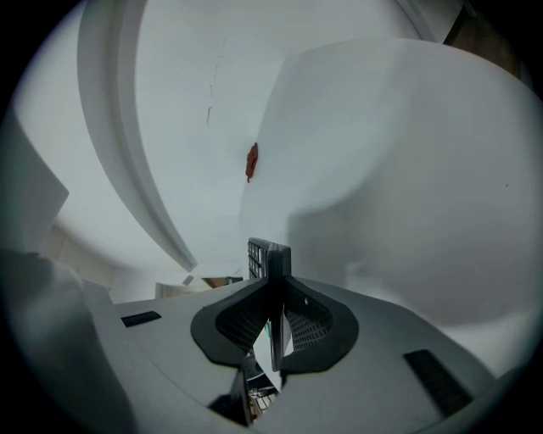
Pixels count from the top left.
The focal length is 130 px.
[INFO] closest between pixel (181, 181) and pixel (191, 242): pixel (181, 181)
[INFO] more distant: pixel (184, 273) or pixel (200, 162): pixel (184, 273)
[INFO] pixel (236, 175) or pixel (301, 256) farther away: pixel (236, 175)
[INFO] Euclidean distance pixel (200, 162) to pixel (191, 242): 90.9 cm
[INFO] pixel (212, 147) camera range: 47.9 cm
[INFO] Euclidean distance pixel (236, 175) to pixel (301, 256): 56.0 cm
